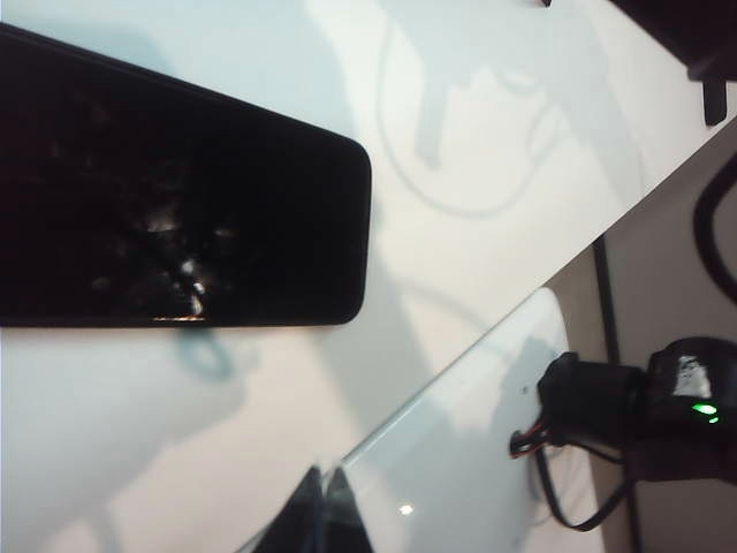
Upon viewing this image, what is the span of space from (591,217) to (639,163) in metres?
0.134

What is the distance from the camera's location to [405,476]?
0.278 meters

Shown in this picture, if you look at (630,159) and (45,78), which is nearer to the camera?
(45,78)

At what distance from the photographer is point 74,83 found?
0.479 ft

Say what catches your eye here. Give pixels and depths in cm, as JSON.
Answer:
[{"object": "black phone", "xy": [174, 202], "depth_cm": 16.8}]

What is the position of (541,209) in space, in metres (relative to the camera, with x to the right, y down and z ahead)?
(0.119, -0.050, 0.380)

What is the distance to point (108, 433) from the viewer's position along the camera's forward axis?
0.545ft

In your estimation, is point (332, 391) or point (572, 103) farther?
point (572, 103)

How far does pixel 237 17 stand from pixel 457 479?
0.877ft

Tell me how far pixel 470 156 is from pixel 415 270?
0.274 ft

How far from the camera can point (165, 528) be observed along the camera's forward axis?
0.181m

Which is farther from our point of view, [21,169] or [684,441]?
[684,441]

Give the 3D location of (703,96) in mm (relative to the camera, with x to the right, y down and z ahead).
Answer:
(441, -247, 712)

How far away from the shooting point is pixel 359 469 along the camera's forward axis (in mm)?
251

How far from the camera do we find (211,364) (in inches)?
7.55

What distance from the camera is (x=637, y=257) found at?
1.849m

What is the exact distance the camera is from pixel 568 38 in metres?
0.399

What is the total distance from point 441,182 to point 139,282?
0.178 metres
